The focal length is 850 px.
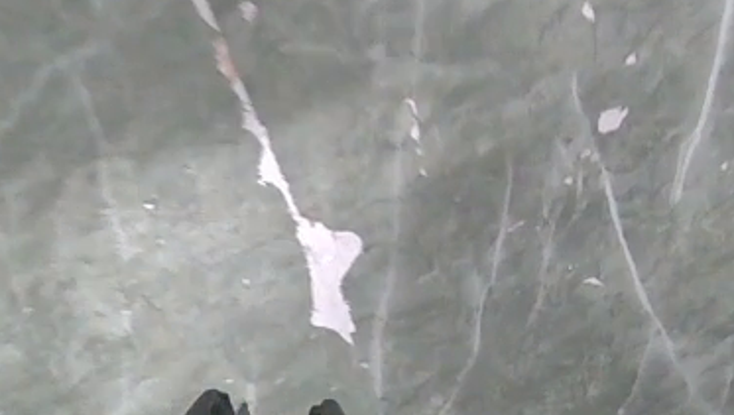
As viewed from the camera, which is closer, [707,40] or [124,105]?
[124,105]

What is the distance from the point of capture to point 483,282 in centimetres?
23.7

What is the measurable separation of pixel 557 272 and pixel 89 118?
0.13 m

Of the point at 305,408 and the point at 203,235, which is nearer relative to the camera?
the point at 203,235

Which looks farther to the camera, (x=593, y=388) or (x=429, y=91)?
(x=593, y=388)

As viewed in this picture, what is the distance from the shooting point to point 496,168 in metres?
0.22

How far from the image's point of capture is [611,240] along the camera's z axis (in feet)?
0.79

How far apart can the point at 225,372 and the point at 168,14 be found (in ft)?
0.31

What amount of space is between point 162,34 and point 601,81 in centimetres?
10.9

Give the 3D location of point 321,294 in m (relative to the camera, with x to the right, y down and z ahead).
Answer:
(-0.012, 0.023, 0.226)

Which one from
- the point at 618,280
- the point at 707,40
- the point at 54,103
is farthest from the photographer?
the point at 618,280

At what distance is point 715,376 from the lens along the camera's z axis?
26.8cm

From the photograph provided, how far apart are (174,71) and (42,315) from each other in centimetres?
7.1

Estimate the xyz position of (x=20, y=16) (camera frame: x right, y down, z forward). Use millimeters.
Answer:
(-75, -41, 185)

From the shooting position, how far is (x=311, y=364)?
234mm

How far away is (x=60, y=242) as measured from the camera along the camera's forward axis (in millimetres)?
205

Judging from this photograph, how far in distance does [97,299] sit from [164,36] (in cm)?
6.9

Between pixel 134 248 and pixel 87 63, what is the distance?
1.83 inches

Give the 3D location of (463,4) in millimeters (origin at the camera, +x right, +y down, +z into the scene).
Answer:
(22, -47, 207)

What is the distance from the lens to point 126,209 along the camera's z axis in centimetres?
20.6

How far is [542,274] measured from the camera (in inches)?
9.44

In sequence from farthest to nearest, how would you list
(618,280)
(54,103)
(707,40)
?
(618,280)
(707,40)
(54,103)

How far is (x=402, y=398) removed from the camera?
9.66 inches
